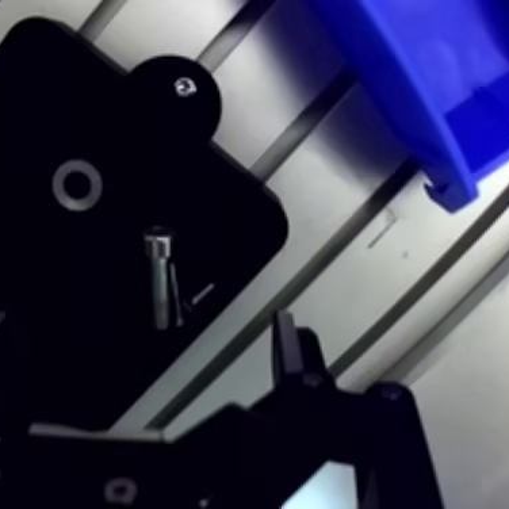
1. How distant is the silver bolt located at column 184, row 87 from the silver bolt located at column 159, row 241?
0.067 metres
